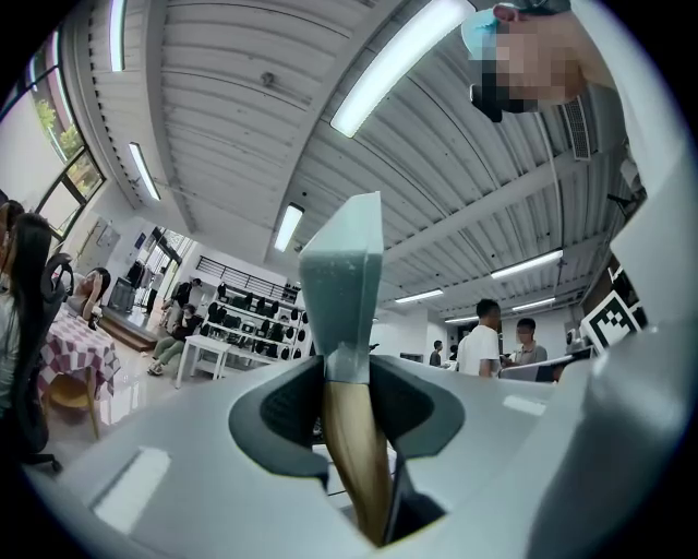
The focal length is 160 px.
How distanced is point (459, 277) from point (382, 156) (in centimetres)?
307.8

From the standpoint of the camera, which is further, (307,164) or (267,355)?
(267,355)

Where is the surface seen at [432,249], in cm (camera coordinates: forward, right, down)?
(263.0, 147.5, -47.3)

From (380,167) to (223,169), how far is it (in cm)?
209.1

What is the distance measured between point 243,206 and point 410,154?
2540 mm

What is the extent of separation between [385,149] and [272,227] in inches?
83.92

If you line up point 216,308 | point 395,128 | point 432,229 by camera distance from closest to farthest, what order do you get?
point 395,128 → point 432,229 → point 216,308

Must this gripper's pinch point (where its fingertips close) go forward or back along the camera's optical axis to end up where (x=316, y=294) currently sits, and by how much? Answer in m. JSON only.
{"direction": "back", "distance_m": 0.022}

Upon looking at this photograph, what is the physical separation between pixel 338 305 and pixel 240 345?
3.92m

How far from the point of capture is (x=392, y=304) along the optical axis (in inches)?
201.80

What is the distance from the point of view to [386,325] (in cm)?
522.9

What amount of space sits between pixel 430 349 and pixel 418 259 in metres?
3.55

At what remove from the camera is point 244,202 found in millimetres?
2264

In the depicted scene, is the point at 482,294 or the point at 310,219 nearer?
the point at 310,219

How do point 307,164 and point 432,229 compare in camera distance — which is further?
point 432,229

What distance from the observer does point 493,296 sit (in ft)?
12.07

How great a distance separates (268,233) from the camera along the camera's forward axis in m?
2.88

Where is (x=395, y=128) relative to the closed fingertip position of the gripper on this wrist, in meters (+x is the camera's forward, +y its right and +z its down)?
(1.066, 0.439, -1.424)

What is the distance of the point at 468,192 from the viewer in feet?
5.18

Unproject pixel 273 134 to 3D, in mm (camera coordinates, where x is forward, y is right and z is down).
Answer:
(1327, -775, -1500)

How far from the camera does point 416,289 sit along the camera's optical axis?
13.769ft

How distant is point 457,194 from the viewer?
5.423 ft

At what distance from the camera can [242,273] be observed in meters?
3.94

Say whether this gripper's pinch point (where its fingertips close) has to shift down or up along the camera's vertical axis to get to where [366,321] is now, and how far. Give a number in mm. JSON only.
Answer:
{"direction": "up", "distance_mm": 28}

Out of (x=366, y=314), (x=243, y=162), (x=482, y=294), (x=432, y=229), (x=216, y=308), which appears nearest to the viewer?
(x=366, y=314)

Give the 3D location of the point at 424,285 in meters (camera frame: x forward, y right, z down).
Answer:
(3.898, 1.957, 0.217)

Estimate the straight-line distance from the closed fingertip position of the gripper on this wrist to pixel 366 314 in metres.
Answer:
0.04
